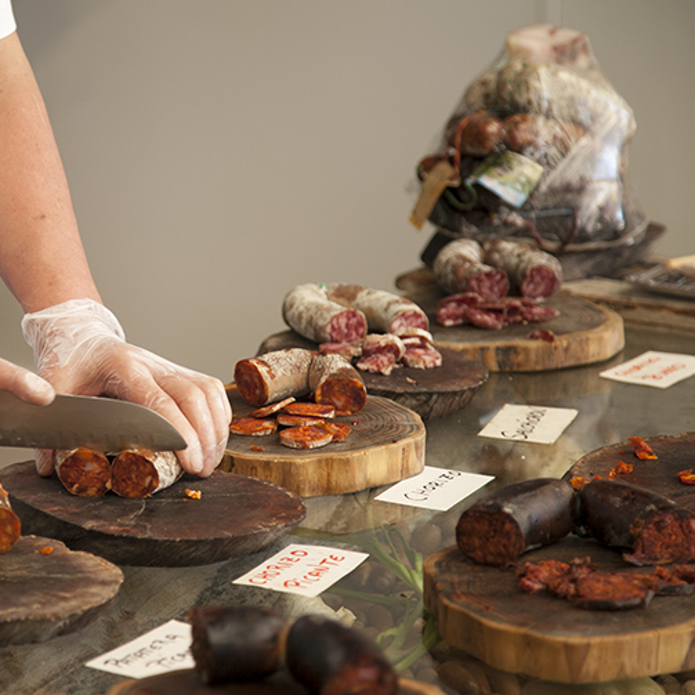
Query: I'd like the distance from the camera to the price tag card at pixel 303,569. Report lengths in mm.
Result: Around 933mm
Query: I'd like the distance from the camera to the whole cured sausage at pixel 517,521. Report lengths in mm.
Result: Around 875mm
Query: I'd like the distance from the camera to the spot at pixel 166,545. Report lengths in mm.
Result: Around 934mm
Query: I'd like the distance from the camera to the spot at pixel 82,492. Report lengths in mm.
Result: Around 1020mm
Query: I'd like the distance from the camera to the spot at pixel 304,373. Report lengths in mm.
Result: Around 1242mm
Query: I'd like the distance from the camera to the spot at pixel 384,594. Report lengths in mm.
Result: Around 912mm
